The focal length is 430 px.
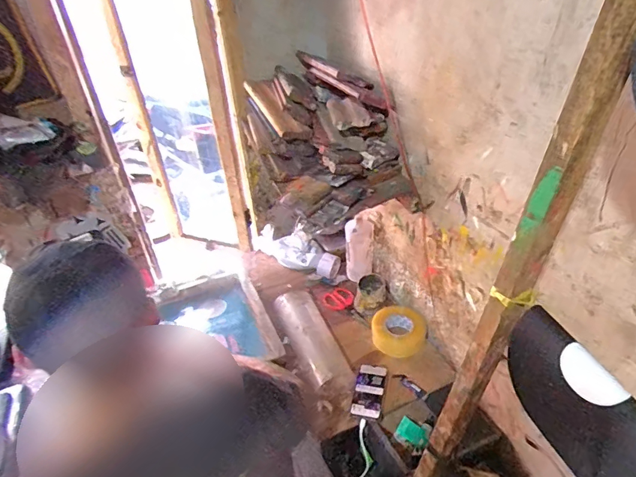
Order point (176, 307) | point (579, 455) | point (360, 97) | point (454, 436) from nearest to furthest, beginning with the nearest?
point (579, 455), point (454, 436), point (360, 97), point (176, 307)

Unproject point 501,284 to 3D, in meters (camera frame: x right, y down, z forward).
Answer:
(0.235, 0.060, 0.550)

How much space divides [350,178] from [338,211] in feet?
0.299

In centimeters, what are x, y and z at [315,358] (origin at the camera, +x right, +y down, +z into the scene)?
(-0.8, 31.1, 111.3)

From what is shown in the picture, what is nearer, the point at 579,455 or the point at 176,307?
the point at 579,455

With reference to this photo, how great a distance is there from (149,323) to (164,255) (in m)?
0.922

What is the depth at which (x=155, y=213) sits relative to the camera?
2.252 metres

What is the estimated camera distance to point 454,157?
0.889m

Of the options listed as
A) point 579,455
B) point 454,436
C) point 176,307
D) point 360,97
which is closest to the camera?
point 579,455

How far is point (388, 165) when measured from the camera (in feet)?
3.554

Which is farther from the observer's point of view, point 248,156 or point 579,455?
point 248,156

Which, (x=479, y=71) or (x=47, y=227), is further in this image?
(x=47, y=227)

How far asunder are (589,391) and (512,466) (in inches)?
22.76

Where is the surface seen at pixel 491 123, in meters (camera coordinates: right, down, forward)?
(0.306, -0.202, 0.757)

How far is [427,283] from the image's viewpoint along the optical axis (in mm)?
1124

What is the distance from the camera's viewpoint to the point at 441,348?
112.2 centimetres

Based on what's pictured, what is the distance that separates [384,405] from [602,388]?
0.633 m

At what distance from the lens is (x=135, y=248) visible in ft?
4.611

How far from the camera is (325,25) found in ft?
4.106

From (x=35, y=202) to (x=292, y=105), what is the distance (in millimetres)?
735

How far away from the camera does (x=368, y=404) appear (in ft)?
3.434

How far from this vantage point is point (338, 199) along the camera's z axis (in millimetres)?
1028

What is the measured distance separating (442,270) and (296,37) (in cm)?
79.3
